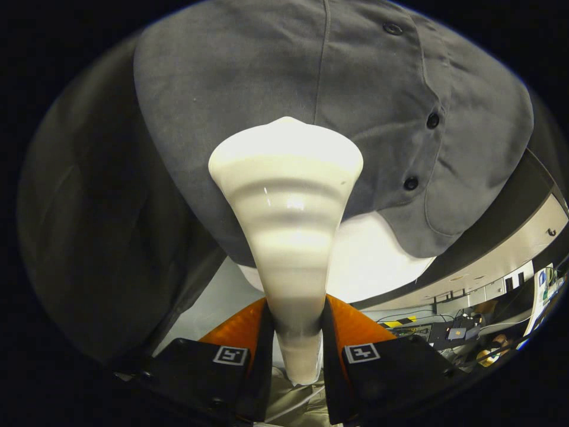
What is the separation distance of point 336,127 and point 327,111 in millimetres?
14

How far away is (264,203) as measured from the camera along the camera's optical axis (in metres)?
0.113

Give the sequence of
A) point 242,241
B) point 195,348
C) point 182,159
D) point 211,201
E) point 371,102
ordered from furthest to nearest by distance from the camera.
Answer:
point 242,241 → point 211,201 → point 182,159 → point 371,102 → point 195,348

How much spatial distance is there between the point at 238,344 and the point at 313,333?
5.7cm

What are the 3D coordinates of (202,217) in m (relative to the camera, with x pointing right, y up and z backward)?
(-0.089, -0.005, -0.197)

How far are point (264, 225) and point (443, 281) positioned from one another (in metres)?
0.476

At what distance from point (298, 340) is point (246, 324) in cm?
4.0

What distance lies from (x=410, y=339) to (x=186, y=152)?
20.0 centimetres

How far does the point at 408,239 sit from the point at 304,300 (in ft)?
0.546

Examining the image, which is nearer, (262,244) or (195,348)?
(195,348)

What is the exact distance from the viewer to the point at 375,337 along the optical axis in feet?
0.230

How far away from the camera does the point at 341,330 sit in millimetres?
84

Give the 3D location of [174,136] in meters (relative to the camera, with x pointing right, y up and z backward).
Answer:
(-0.089, 0.071, -0.126)

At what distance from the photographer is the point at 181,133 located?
123 millimetres

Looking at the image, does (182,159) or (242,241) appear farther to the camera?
(242,241)

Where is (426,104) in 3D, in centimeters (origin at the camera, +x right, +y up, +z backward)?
(9.6, 9.0, -8.5)

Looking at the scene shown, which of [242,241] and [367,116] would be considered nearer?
[367,116]

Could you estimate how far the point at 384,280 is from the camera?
27.8 centimetres

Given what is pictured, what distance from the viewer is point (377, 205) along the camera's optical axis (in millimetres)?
163

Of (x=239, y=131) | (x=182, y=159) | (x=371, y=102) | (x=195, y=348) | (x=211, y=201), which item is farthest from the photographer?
(x=211, y=201)

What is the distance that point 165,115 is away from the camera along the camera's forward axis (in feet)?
0.369

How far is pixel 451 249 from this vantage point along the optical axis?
0.912ft

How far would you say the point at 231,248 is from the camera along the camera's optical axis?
242mm
